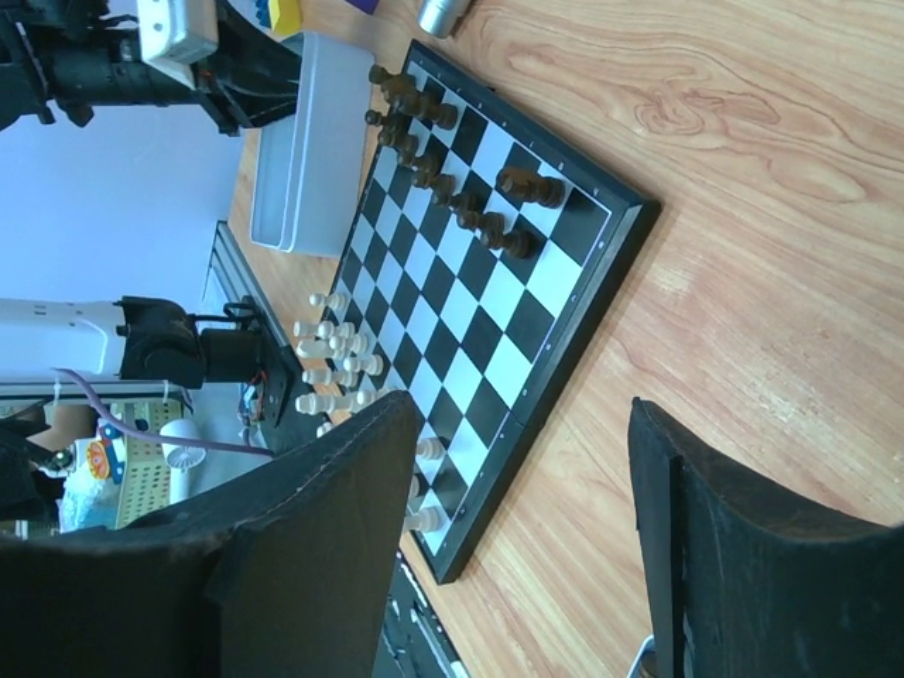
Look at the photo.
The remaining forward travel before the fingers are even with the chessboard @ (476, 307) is eighteen centimetres.
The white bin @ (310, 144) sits forty-four centimetres from the gripper's fingertips.
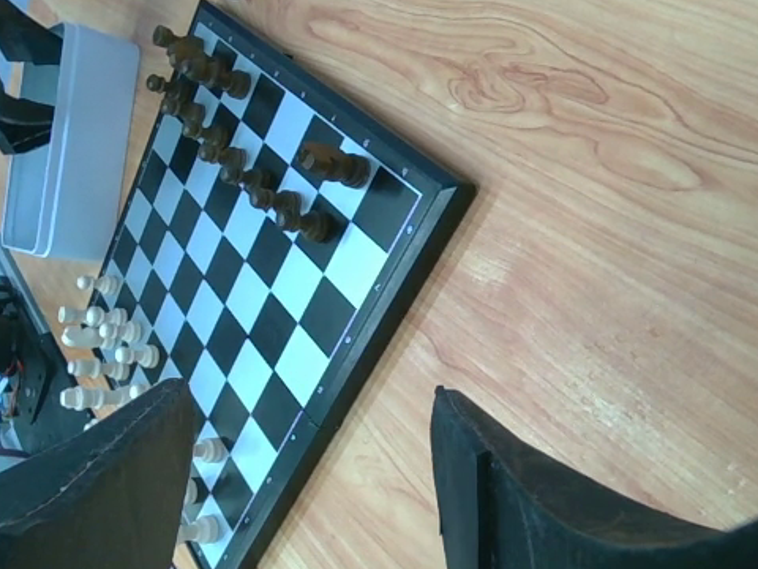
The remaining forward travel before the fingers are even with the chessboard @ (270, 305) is seventeen centimetres.
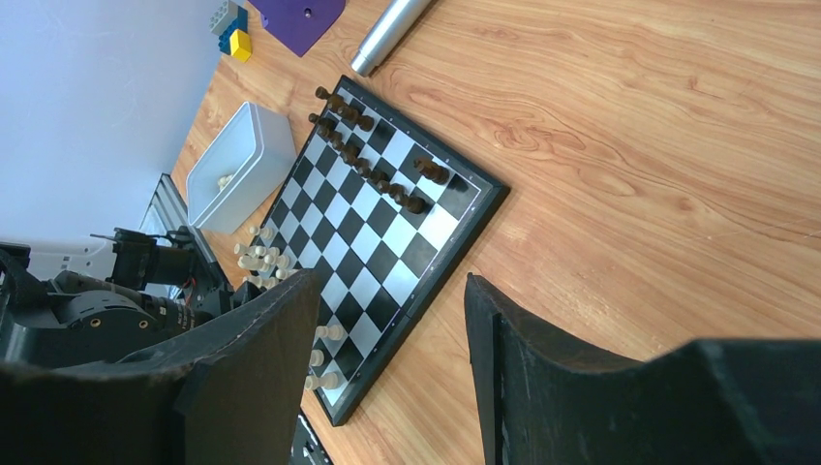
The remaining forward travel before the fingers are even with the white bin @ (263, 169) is thirty-three centimetres.
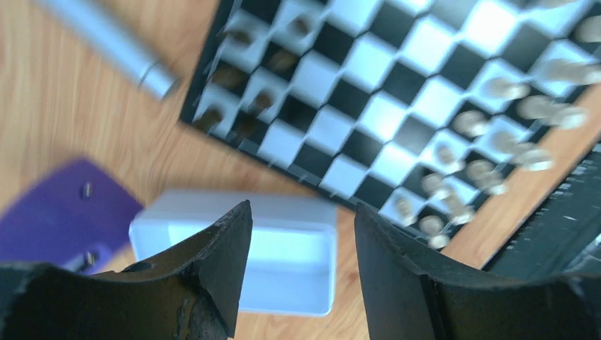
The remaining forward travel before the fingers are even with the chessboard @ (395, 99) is twelve centimetres.
